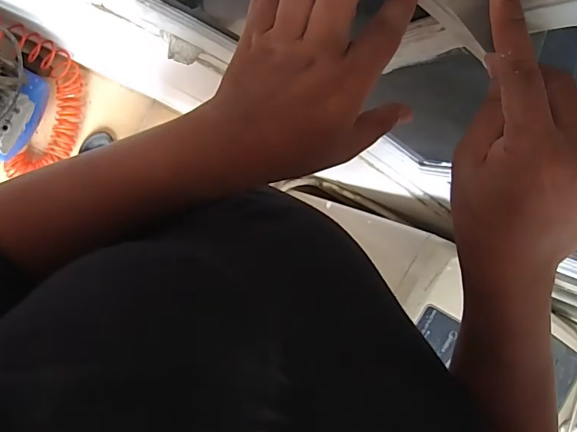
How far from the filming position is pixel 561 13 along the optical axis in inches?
7.44

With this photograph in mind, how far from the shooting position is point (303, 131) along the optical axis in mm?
264

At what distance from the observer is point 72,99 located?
1126 millimetres

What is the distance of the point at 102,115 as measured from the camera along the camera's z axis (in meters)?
1.173

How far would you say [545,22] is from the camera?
204mm

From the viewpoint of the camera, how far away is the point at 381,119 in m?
0.292

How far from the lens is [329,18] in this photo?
228 millimetres

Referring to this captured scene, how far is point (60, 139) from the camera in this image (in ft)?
3.766

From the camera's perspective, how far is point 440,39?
285 millimetres
